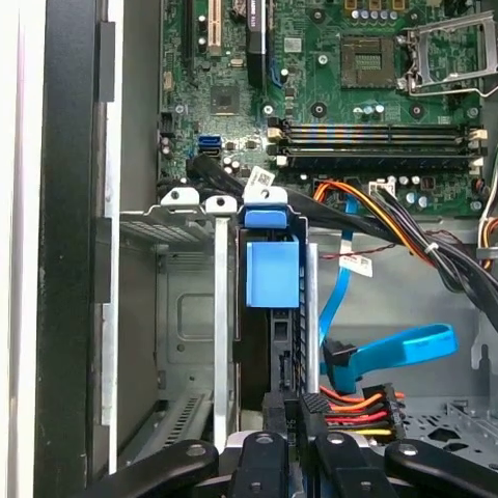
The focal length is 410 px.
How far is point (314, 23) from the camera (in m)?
0.316
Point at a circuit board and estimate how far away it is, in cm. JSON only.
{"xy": [336, 54], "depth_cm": 31.5}
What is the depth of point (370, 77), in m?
0.313
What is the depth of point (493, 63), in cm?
29.2
